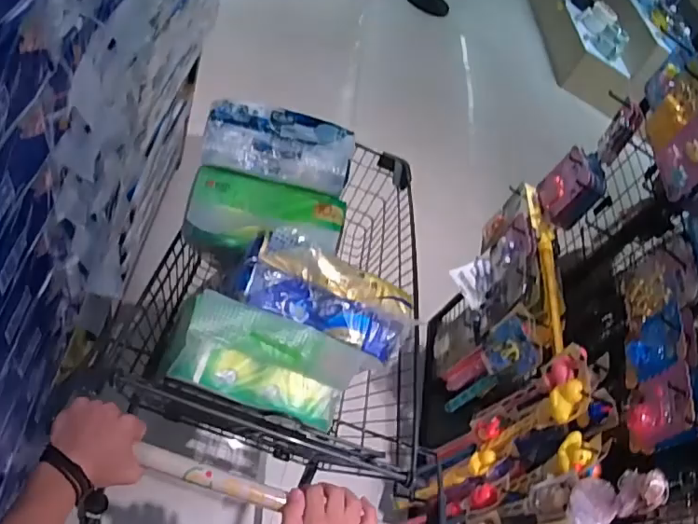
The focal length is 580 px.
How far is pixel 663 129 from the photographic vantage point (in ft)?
3.32

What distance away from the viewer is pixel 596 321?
56.77 inches

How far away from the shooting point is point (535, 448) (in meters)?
1.15

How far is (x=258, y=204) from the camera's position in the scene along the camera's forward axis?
0.79 m

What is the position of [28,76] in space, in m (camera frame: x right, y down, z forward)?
(-0.240, -0.159, 0.388)

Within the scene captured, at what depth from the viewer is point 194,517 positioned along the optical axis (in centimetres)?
137.3

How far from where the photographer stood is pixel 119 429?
1.768 ft

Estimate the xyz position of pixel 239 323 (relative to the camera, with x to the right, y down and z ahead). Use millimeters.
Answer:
(-130, 73, 669)

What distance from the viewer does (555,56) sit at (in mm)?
3259

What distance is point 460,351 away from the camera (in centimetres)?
146.1

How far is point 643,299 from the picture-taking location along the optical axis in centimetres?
98.9

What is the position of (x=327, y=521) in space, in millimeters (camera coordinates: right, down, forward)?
(-15, 283, 589)
